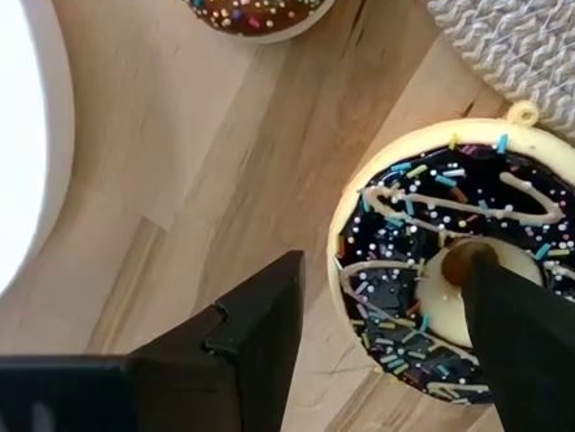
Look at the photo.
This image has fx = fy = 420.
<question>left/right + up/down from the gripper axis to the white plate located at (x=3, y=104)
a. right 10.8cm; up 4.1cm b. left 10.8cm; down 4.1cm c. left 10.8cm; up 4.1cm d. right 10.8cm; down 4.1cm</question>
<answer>c</answer>
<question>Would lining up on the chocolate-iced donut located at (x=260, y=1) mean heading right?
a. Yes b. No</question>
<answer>b</answer>
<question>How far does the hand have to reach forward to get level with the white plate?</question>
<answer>2.3cm</answer>
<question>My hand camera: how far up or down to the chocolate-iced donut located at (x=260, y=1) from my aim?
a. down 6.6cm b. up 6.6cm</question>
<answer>b</answer>
